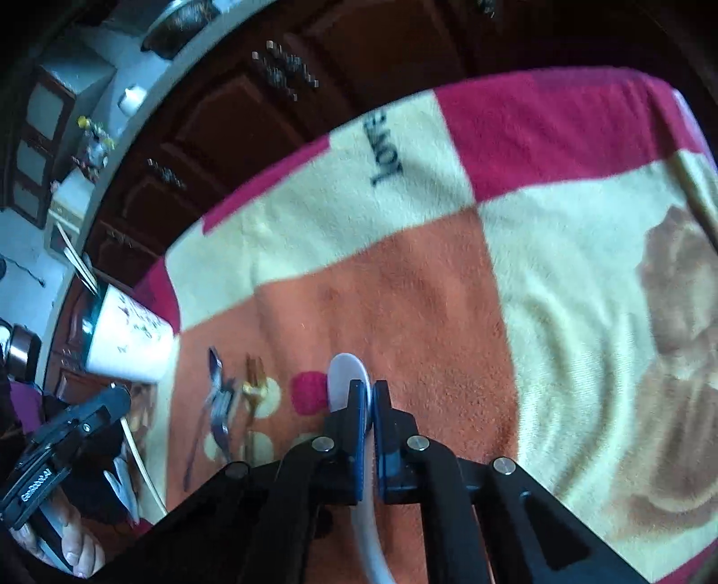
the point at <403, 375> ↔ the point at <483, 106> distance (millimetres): 184
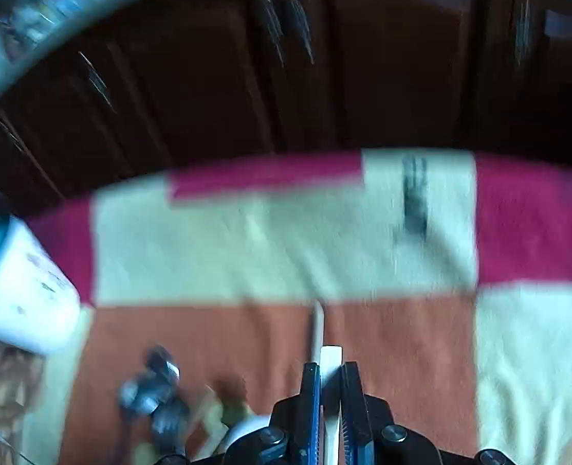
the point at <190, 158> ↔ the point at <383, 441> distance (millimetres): 781
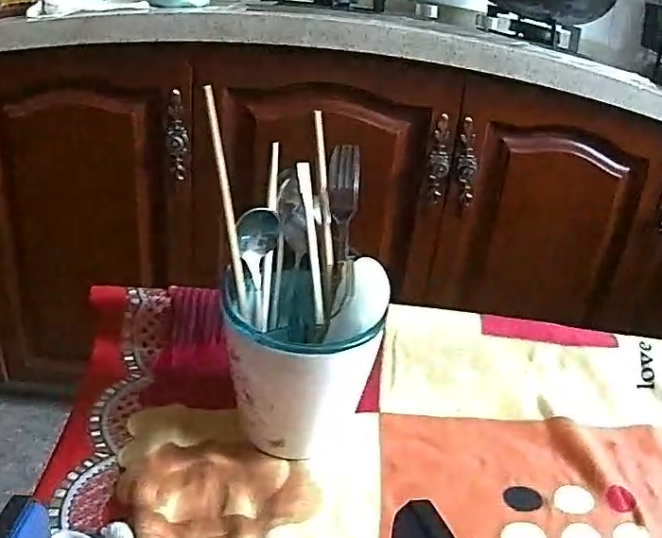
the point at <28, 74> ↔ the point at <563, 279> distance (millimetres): 962
